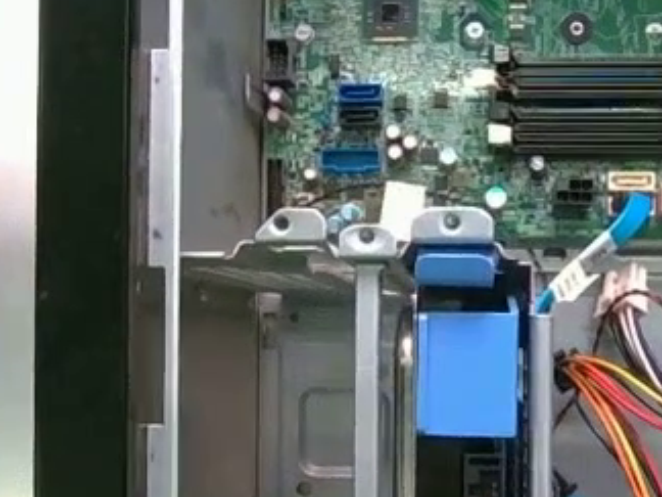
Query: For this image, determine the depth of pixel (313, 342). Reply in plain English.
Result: It's roughly 13.0 inches from the lens.
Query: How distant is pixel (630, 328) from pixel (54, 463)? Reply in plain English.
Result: The distance is about 8.1 inches.
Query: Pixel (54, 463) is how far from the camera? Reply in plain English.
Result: Estimated at 6.4 inches.
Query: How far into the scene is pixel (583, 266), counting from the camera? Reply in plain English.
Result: 9.9 inches.
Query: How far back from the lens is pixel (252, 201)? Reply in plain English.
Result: It's about 12.4 inches away.
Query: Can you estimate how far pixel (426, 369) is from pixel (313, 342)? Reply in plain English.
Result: roughly 6.5 inches
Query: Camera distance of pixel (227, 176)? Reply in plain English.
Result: Pixel (227, 176) sits about 11.3 inches away.
